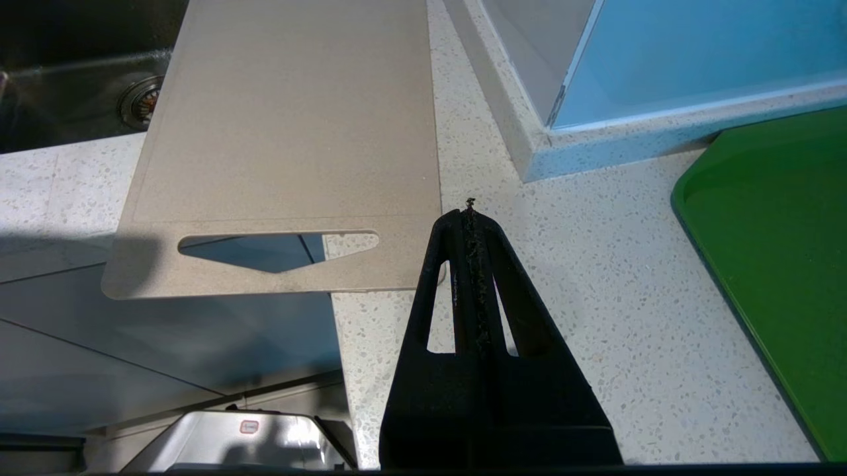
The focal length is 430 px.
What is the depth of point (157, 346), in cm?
59.7
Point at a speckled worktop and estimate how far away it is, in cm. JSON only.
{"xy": [581, 283], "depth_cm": 32.2}
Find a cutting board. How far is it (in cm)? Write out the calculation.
Position in the image: (292, 126)
Edge pixels: (142, 150), (436, 140)
Apparent size = √((436 - 142)² + (150 - 140)²) = 294 px
True size ≈ 25.1 cm
Depth = focal length × true size / apparent size = 430 × 25.1 / 294 = 36.7 cm
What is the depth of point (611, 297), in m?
0.32
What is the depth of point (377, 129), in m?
0.38
